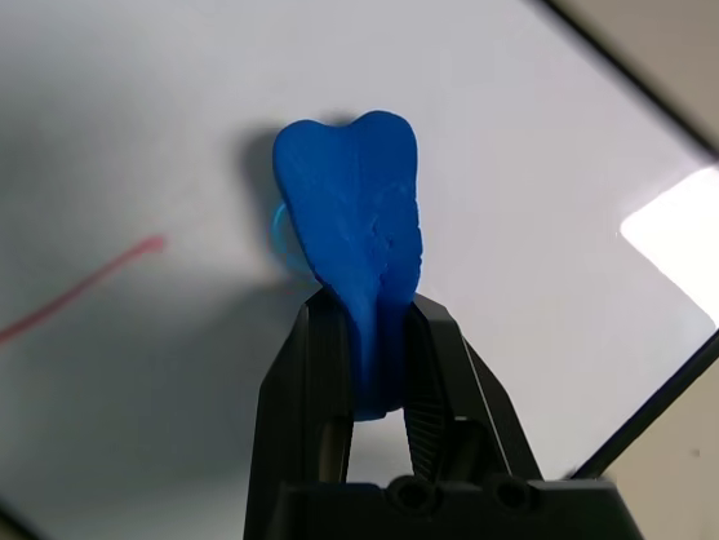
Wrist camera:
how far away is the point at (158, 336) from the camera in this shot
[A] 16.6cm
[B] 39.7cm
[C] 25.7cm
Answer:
A
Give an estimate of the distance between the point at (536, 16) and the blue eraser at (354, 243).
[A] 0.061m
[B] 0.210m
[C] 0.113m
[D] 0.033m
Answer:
C
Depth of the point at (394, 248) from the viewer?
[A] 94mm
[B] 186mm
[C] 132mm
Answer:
C
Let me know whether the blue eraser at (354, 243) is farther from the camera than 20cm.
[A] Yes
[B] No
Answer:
B
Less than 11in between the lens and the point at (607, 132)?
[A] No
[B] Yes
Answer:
B
